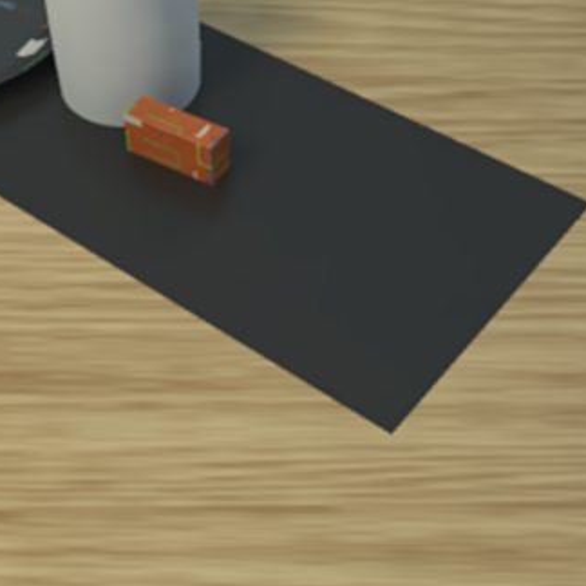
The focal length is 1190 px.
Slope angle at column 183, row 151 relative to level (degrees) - 90 degrees
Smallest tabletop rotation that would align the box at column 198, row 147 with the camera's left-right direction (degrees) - 30 degrees
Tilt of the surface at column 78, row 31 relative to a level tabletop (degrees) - 89 degrees
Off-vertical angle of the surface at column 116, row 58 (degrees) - 1 degree
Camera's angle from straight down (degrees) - 42 degrees
